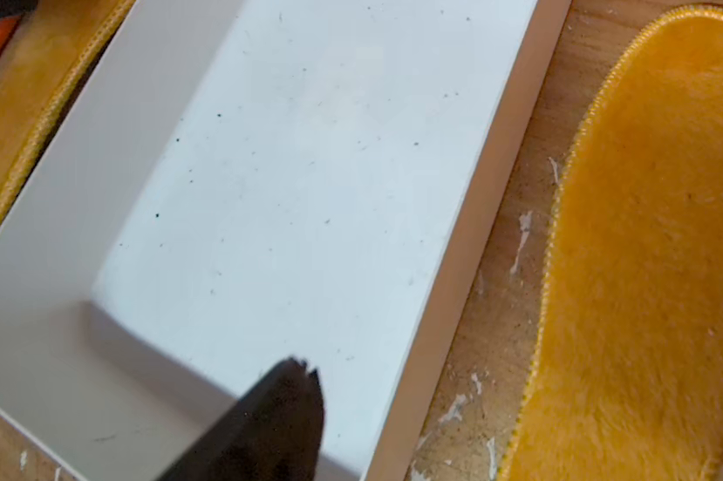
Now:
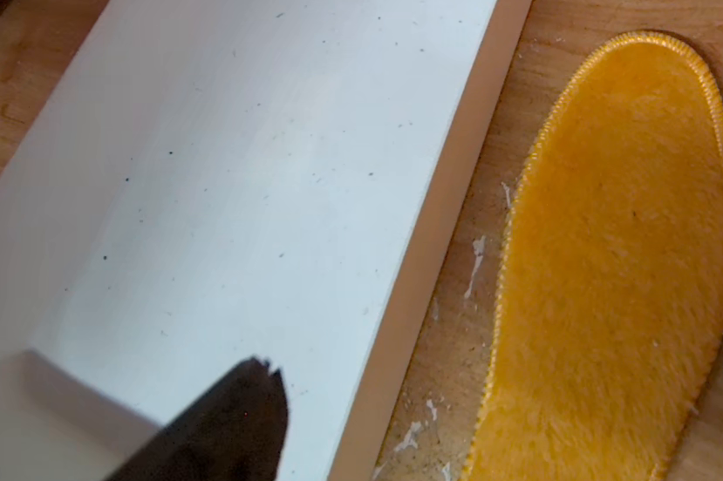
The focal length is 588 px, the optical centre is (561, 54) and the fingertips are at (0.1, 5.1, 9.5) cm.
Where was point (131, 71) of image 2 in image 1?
[179, 32]
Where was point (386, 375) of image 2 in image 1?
[432, 349]
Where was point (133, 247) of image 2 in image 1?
[184, 206]
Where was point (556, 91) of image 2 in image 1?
[608, 65]
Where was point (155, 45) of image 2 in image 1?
[203, 7]
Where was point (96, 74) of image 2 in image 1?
[145, 35]
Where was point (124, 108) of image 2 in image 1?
[173, 69]
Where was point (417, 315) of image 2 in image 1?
[463, 288]
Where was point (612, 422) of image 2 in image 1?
[664, 409]
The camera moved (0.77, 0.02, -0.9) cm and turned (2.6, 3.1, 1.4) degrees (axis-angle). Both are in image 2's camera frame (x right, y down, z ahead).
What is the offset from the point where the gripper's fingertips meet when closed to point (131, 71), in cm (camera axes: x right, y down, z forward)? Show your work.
Match in image 1: (179, 32)
Lens distortion: small
Without the rotation = (179, 32) rotated by (-2.6, -3.1, -1.4) degrees = (132, 68)
Parallax in y = 68 − 71 = -3 px, too small to triangulate
Depth ≈ 26.6 cm
Right of the camera = (x − centre x) × depth ÷ focal length = (131 − 561) × 26.6 ÷ 588 = -19.5 cm
Down from the camera = (y − centre y) × depth ÷ focal length = (71 − 54) × 26.6 ÷ 588 = 0.8 cm
Offset = (right, down, depth) − fingertips = (-19.5, 0.8, 26.6) − (0.1, 5.1, 9.5) = (-19.6, -4.3, 17.1) cm
If I closed now, would that point be between the fingertips? no
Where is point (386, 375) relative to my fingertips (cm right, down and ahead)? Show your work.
Match in image 1: (432, 349)
Lens distortion: small, but non-square pixels can throw off triangulation
Depth ≈ 19.0 cm
Right of the camera ≈ -5.6 cm
Down from the camera ≈ 9.7 cm
Offset = (right, down, depth) − fingertips = (-5.6, 9.7, 19.0) − (0.1, 5.1, 9.5) = (-5.7, 4.6, 9.5) cm
If I closed now, would that point be between the fingertips? no
